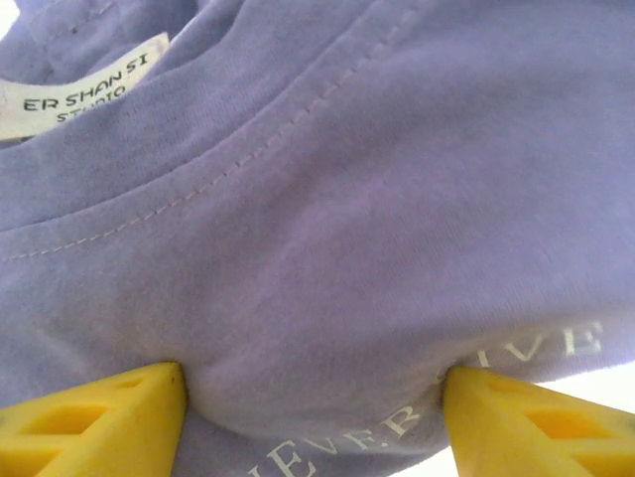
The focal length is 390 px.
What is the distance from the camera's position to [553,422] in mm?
72

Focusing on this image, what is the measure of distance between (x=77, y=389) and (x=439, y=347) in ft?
0.234

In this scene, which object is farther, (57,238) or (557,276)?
(57,238)

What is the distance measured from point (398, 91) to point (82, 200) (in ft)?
0.249

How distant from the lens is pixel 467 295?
0.235 feet

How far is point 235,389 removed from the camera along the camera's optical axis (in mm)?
84

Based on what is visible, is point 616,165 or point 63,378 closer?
point 616,165

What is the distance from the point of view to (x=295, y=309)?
0.081 metres

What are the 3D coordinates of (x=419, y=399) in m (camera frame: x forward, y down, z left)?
(0.089, 0.036, -0.025)

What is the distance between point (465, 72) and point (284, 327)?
0.202 feet

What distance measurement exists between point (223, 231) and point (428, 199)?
4.3 cm

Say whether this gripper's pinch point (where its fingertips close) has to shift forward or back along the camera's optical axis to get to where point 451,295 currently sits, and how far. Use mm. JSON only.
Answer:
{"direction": "back", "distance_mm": 21}

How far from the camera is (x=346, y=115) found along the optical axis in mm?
78

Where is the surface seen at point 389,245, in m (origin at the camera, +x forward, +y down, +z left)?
(0.076, 0.001, -0.015)

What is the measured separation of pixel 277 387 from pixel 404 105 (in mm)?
62

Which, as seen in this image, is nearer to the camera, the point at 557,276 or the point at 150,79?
the point at 557,276

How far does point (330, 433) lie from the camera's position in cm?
8.8

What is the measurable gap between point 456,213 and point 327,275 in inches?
1.10

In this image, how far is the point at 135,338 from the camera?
0.091 m

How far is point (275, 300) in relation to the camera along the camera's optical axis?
0.083 meters

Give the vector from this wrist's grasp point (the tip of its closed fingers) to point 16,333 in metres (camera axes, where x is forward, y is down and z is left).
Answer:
(0.003, -0.011, 0.074)

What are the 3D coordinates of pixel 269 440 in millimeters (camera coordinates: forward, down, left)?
(94, 48, 10)

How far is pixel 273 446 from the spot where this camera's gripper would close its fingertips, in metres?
0.019

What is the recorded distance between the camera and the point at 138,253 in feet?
0.285

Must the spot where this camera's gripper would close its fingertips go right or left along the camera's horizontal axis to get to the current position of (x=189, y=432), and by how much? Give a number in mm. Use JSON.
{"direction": "left", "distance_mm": 31}
